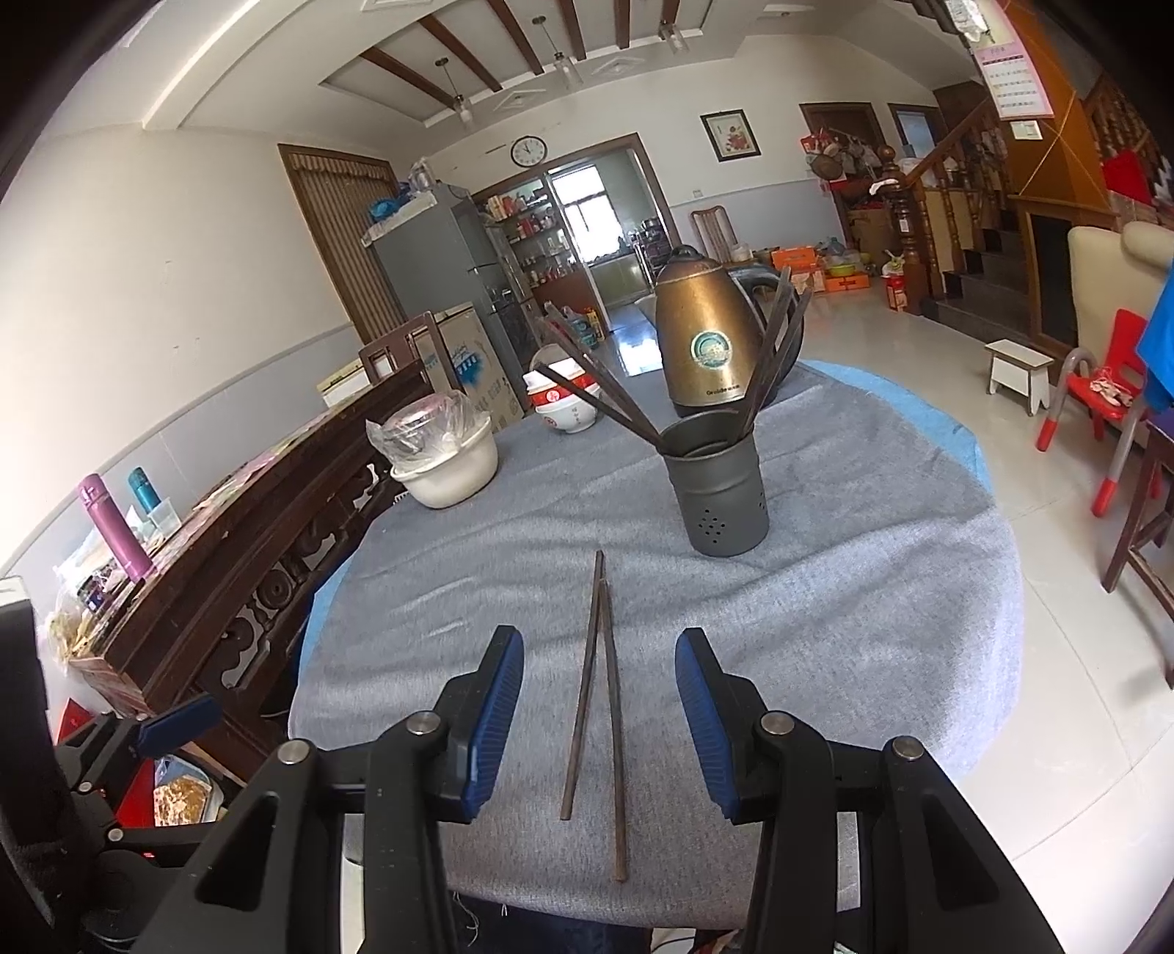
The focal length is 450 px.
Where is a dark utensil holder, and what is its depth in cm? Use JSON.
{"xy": [715, 478], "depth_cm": 32.6}
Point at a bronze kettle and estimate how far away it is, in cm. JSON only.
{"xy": [711, 323], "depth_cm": 51.3}
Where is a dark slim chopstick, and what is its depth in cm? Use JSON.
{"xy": [596, 577], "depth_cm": 39.6}
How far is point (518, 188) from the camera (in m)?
3.73
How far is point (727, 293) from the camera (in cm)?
50.3
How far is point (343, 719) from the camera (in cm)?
35.4
